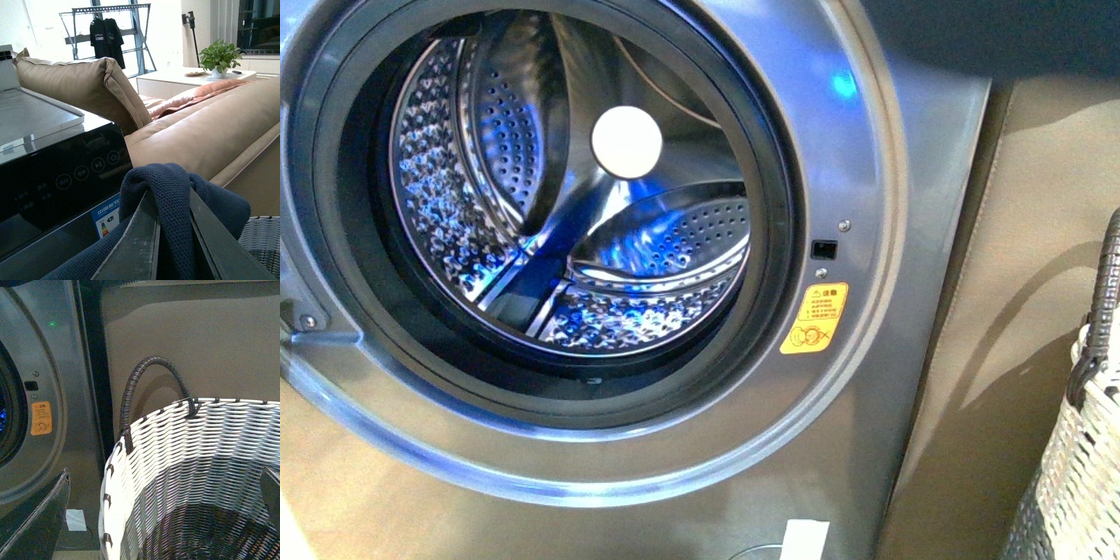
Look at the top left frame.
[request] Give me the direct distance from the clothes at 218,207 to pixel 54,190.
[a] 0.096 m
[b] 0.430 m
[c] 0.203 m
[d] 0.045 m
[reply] [c]
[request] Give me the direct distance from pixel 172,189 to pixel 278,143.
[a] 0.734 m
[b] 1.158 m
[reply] [a]
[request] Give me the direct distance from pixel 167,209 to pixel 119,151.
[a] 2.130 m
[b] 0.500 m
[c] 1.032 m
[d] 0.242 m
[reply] [d]
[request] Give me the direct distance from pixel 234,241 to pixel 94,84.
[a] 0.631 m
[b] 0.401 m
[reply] [a]
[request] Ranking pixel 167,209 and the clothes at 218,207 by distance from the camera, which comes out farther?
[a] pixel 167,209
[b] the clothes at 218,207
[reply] [b]
